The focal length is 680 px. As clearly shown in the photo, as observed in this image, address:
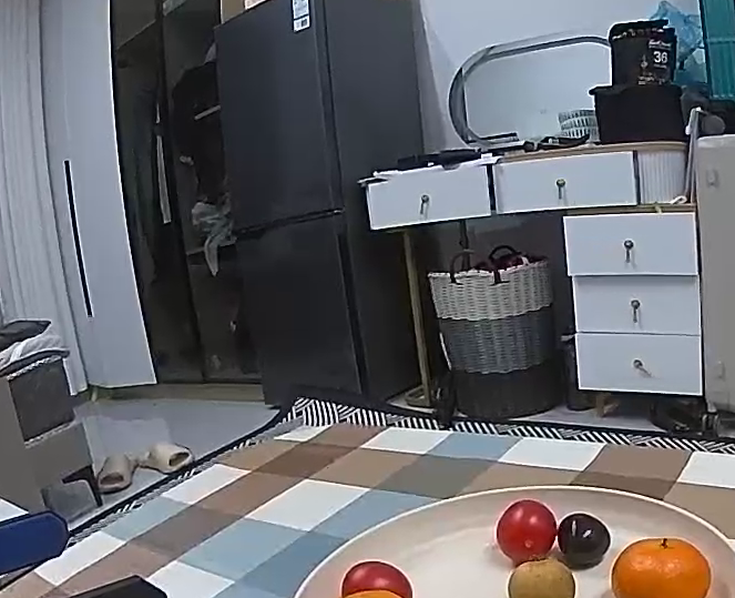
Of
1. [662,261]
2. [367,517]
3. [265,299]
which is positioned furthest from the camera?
[265,299]

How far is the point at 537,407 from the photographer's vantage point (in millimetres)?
2429

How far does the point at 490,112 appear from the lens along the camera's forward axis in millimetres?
3044

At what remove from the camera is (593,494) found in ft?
1.18

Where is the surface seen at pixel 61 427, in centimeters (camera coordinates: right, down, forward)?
(-104.6, 35.4, 210.9)

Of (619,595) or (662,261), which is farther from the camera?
(662,261)

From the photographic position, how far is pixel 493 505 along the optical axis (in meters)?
0.38

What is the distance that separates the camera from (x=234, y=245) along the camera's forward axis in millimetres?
3497

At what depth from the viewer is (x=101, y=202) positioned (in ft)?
13.56

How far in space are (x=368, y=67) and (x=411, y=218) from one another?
0.88m

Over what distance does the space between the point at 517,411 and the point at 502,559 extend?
2.15 meters

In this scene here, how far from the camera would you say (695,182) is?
6.182ft

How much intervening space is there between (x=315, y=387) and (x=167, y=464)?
0.79 meters

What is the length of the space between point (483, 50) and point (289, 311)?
4.864 feet

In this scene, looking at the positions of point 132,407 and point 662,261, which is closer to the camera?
point 662,261

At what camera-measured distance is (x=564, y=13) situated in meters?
2.69

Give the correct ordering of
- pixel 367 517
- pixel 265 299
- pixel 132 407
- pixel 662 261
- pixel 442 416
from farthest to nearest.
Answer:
1. pixel 132 407
2. pixel 265 299
3. pixel 442 416
4. pixel 662 261
5. pixel 367 517

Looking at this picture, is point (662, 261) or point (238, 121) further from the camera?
point (238, 121)

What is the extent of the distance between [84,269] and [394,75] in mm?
2430

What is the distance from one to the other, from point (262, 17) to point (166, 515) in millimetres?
2861

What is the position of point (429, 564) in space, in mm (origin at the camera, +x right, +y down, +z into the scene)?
(32, 147, 358)

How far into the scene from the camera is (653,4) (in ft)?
7.92

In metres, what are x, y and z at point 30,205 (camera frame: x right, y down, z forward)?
(-2.248, -0.746, 4.124)
